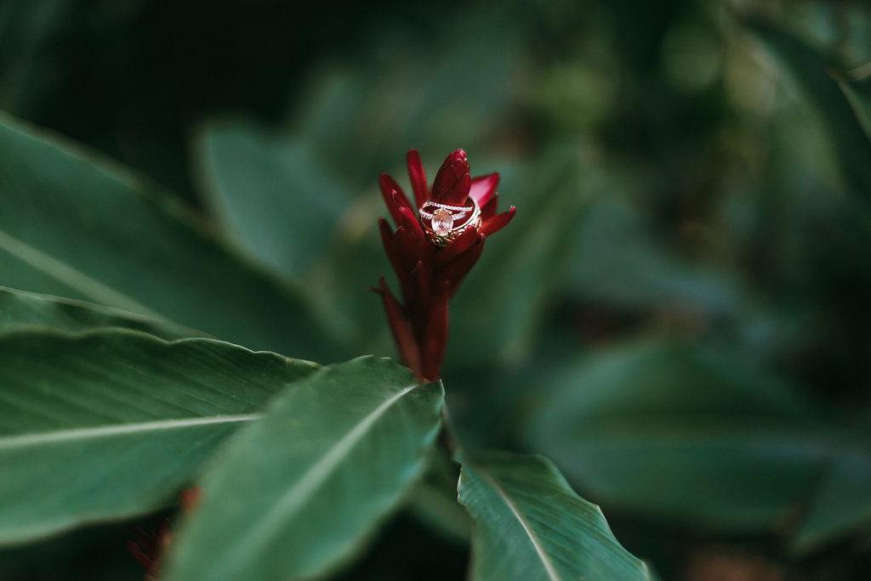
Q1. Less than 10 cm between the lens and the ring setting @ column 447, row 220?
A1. no

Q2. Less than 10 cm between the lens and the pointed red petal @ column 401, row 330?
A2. no

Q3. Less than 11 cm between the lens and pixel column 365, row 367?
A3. no

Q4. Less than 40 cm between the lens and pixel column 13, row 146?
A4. yes

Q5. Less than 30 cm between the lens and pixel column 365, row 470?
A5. yes

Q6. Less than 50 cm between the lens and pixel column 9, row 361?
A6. yes

